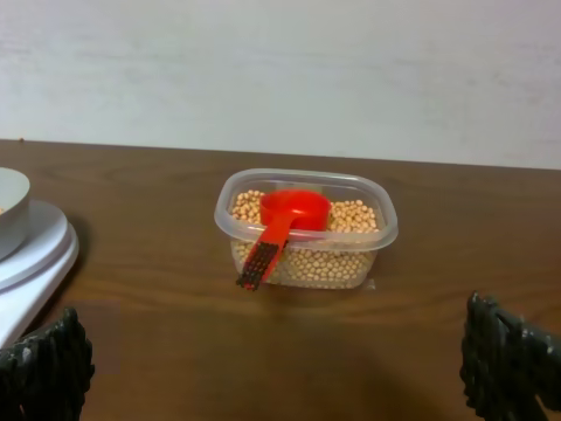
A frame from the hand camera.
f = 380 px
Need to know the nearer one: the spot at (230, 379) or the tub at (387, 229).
Looks like the spot at (230, 379).
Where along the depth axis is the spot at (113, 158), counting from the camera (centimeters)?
Its depth is about 56.7 centimeters.
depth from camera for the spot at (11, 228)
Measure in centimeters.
Roughly 29.4 centimeters.
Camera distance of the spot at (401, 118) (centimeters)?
Looks like 59.2 centimeters.
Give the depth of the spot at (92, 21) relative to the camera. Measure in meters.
I'd estimate 0.520 meters.
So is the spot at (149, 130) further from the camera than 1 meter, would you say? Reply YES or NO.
NO
